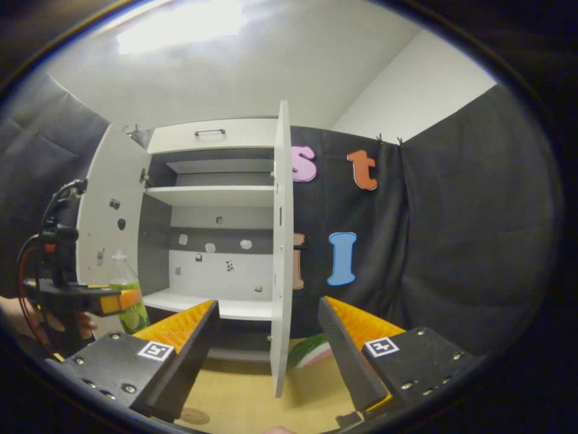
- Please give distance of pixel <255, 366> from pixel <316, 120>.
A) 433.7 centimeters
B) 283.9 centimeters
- B)
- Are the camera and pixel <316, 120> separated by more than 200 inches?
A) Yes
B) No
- B)
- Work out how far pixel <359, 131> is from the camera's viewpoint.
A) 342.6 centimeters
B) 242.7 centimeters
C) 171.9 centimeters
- C)
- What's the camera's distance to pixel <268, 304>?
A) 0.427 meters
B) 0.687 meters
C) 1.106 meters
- B)
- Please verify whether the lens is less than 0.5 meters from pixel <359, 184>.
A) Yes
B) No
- B)
